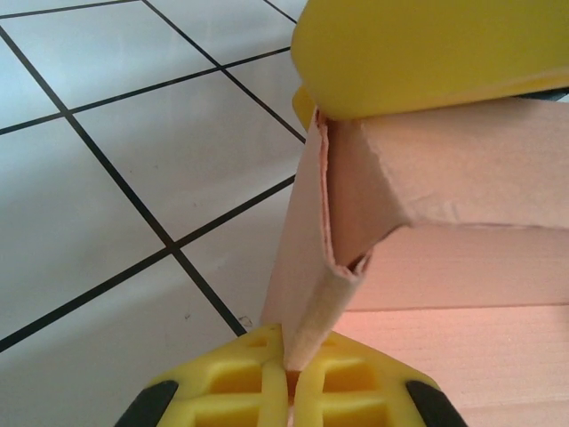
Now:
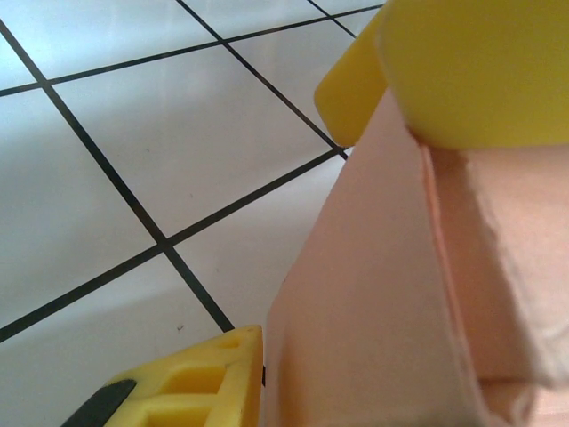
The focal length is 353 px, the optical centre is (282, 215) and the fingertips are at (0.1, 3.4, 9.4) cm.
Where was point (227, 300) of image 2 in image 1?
[228, 293]
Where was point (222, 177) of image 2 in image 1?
[224, 187]
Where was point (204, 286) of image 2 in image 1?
[207, 282]
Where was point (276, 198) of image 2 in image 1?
[271, 203]
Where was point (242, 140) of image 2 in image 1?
[240, 153]
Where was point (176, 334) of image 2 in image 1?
[184, 323]
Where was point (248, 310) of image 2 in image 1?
[248, 300]
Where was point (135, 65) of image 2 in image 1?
[144, 92]
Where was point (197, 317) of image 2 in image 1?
[202, 308]
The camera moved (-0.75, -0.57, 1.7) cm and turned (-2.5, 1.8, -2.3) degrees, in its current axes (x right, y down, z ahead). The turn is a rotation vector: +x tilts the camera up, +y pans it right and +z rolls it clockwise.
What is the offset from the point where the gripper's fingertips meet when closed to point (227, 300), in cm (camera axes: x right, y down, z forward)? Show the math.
In image 1: (228, 293)
Lens distortion: small
With the camera's turn undone = (228, 293) rotated by (2.5, -1.8, 2.3) degrees = (214, 275)
Shift in y = 275 - 300 = -25 px
Pixels from centre = 275 - 215 = 60 px
Depth = (focal length · move down - pixels from centre · move ahead) / shift = (353 · (-0.57) - 60 · 1.7) / (-25) = (-201.21 - 102) / (-25) = -303.21 / (-25) = 12.1 cm
Right of the camera = (x - centre x) · depth / focal length = (227 - 282) · 12.1 / 353 = -1.9 cm
Down from the camera = (y - centre y) · depth / focal length = (300 - 215) · 12.1 / 353 = 2.9 cm
From the fingertips = (right, down, depth) - fingertips = (-1.9, 2.9, 12.1) - (0.1, 3.4, 9.4) = (-2.0, -0.5, 2.7) cm
Is that point where the fingertips would close? no
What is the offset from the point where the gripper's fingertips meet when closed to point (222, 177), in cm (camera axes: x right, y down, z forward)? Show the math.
In image 1: (224, 187)
Lens distortion: small
With the camera's turn undone = (224, 187) rotated by (2.5, -1.8, 2.3) degrees = (214, 169)
Shift in x = 214 - 222 = -8 px, too small to triangulate
Depth ≈ 15.4 cm
Right of the camera = (x - centre x) · depth / focal length = (222 - 282) · 15.4 / 353 = -2.6 cm
Down from the camera = (y - centre y) · depth / focal length = (177 - 215) · 15.4 / 353 = -1.7 cm
From the fingertips = (right, down, depth) - fingertips = (-2.6, -1.7, 15.4) - (0.1, 3.4, 9.4) = (-2.7, -5.1, 6.0) cm
Is that point where the fingertips would close? no
